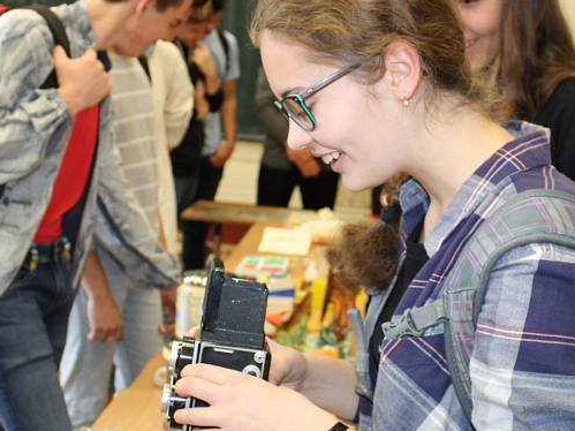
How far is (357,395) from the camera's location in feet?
4.39

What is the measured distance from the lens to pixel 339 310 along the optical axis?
255 cm

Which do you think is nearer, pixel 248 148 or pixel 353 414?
pixel 353 414

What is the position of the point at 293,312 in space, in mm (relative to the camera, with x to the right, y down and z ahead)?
(16, 266, 2627)

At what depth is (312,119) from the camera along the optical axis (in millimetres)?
1031

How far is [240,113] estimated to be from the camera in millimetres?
6219

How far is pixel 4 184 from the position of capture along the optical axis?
1918 mm

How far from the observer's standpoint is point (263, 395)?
0.98 metres

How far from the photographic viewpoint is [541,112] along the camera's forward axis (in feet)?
5.22

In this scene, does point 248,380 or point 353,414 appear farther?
point 353,414

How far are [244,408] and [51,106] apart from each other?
1.09m

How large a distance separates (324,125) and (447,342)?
26cm

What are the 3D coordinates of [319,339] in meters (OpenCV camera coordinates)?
(0.08, 0.30, 2.32)

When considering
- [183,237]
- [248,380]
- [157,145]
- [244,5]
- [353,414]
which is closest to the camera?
[248,380]

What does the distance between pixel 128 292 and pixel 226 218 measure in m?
1.36

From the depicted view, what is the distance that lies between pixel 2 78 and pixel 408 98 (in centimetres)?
109

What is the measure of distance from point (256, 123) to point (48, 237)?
424cm

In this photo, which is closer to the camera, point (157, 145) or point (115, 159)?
point (115, 159)

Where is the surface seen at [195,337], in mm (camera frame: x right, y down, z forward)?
(-102, 135, 1064)

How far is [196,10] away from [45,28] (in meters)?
0.67

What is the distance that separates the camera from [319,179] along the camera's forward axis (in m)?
5.10

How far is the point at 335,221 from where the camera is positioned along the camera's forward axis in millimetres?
3747

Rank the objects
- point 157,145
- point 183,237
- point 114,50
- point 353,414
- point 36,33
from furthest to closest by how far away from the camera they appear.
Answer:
1. point 183,237
2. point 157,145
3. point 114,50
4. point 36,33
5. point 353,414
